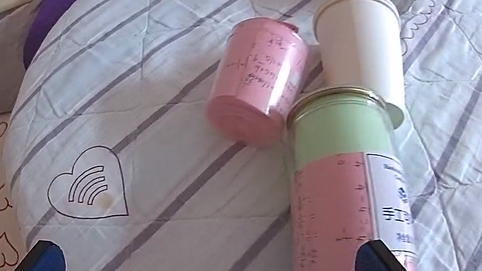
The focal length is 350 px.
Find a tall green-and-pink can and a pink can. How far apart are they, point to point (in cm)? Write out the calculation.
Tall green-and-pink can: pixel (341, 218), depth ≈ 15.3 cm
Pink can: pixel (258, 84), depth ≈ 21.3 cm
Gap in the image plane ≈ 7.8 cm
Depth gap = 21.3 - 15.3 = 6.0 cm
Distance = √(gap in the image plane² + depth gap²) = √(7.8² + 6.0²) = 9.8 cm
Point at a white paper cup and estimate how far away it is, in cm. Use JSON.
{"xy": [361, 53], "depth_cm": 21.6}
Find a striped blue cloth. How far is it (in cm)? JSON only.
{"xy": [159, 178], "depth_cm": 24.7}
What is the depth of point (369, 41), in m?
0.217
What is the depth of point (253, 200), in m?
0.229
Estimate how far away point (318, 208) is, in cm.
16.4
